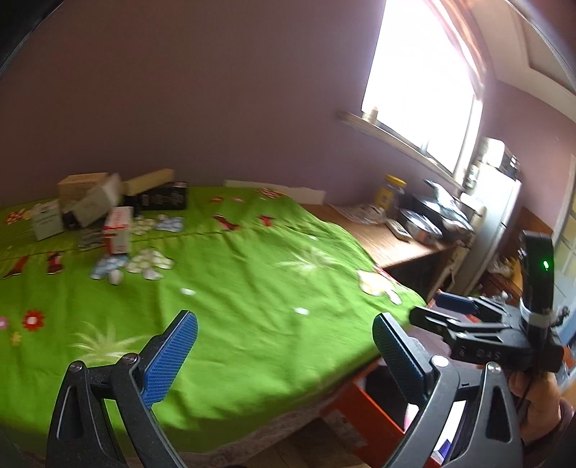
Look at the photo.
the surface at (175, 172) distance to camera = 16.1 inches
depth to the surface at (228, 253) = 10.5 inches
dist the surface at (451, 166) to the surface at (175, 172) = 70.2 inches
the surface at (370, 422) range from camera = 6.9 inches
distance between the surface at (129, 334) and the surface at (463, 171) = 78.2 inches
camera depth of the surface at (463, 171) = 48.3 inches
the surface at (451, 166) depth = 49.1 inches
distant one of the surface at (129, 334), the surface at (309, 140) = The surface at (309, 140)
